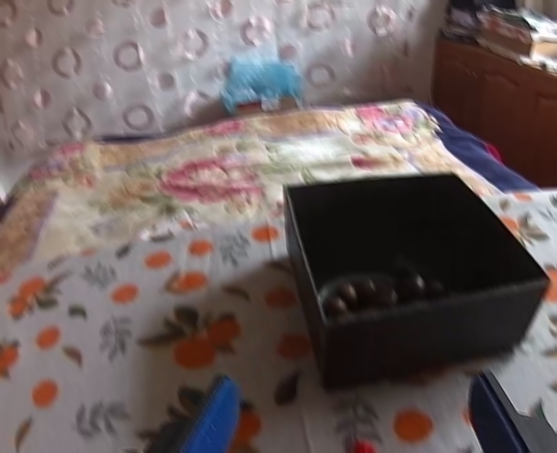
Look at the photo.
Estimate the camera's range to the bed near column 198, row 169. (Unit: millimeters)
1135
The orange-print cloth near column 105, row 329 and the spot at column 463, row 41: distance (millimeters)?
2176
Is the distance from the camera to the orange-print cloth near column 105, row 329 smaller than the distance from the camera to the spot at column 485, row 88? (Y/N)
Y.
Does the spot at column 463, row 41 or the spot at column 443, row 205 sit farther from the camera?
spot at column 463, row 41
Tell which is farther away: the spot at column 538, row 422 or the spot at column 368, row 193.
spot at column 368, row 193
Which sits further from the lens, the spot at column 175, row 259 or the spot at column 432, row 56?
spot at column 432, row 56
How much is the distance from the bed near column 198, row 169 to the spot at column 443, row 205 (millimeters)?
932
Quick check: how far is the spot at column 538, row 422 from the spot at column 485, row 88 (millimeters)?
2010
